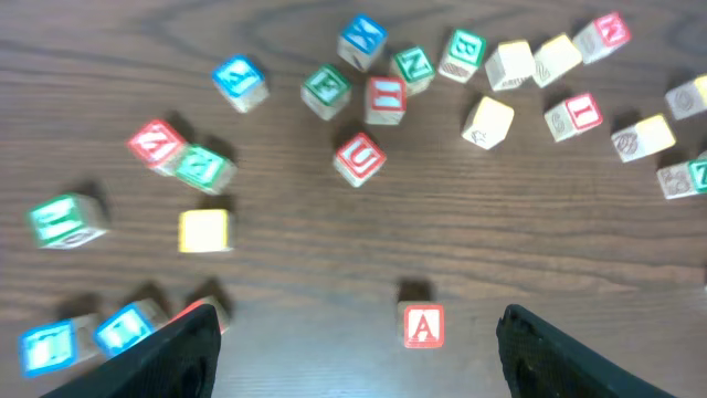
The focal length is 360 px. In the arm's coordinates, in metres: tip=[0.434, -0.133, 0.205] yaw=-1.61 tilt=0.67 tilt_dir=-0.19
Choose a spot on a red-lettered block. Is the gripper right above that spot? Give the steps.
Red-lettered block: at (156, 144)
Going straight down, the gripper lands at: (323, 289)
Offset right in the picture ≈ -0.132 m
Offset up in the picture ≈ 0.108 m
Picture right, in the arm's axes = (cos(yaw), sin(yaw)) = (cos(-1.61), sin(-1.61)) = (-0.039, -0.999)
Picture up, in the arm's axes = (-sin(yaw), cos(yaw)) = (0.999, -0.039)
Move = offset right × picture right + offset up × picture up = -0.132 × (-0.039, -0.999) + 0.108 × (0.999, -0.039) = (0.113, 0.128) m
Goal = tip + move = (0.434, -0.133) + (0.113, 0.128) = (0.547, -0.005) m
Length of the move = √(0.113² + 0.128²) = 0.171 m
Lined up (within 0.02 m)? 0.171 ≥ 0.02, so no
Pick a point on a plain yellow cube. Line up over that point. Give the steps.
Plain yellow cube: at (204, 232)
Going straight down, the gripper lands at: (323, 289)
Offset right in the picture ≈ -0.090 m
Offset up in the picture ≈ 0.042 m
Picture right, in the arm's axes = (cos(yaw), sin(yaw)) = (cos(-1.61), sin(-1.61)) = (-0.039, -0.999)
Picture up, in the arm's axes = (-sin(yaw), cos(yaw)) = (0.999, -0.039)
Move = offset right × picture right + offset up × picture up = -0.090 × (-0.039, -0.999) + 0.042 × (0.999, -0.039) = (0.045, 0.088) m
Goal = tip + move = (0.434, -0.133) + (0.045, 0.088) = (0.479, -0.045) m
Length of the move = √(0.045² + 0.088²) = 0.099 m
Lined up already (within 0.02 m)? 0.099 ≥ 0.02, so no
